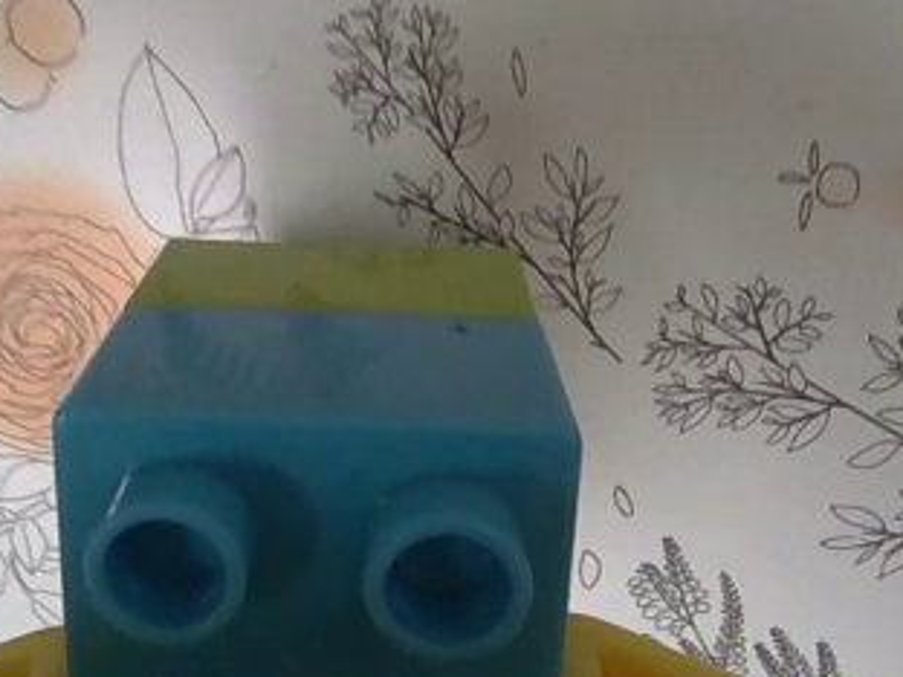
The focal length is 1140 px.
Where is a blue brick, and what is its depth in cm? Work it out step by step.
Location: (322, 507)
Edges: (68, 627), (562, 627)
Apparent size = 562 - 68 = 494 px
Actual size ≈ 3.1 cm
Distance = focal length * actual size / apparent size = 1140 * 3.1 / 494 = 7.2 cm
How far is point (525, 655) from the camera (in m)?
0.070
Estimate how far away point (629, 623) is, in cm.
16.8
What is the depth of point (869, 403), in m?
0.154
